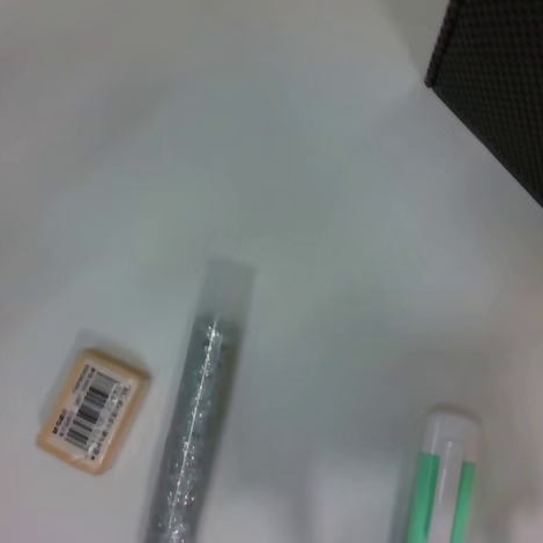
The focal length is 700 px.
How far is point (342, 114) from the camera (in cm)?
22.5
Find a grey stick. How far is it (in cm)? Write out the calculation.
Position in the image: (198, 428)
Edge pixels: (170, 427), (218, 439)
Size in the image = sqrt((218 - 170)^2 + (439 - 427)^2) = 49 px
Physical size ≈ 1.5 cm
Depth = focal length * physical size / size in the image = 700 * 1.5 / 49 = 21.4 cm
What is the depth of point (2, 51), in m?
0.240
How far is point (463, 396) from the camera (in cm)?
21.1
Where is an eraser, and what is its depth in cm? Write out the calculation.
Position in the image: (93, 407)
Edge pixels: (68, 463), (117, 358)
Size in the image = sqrt((117 - 68)^2 + (463 - 358)^2) = 116 px
Physical size ≈ 3.4 cm
Depth = focal length * physical size / size in the image = 700 * 3.4 / 116 = 20.5 cm
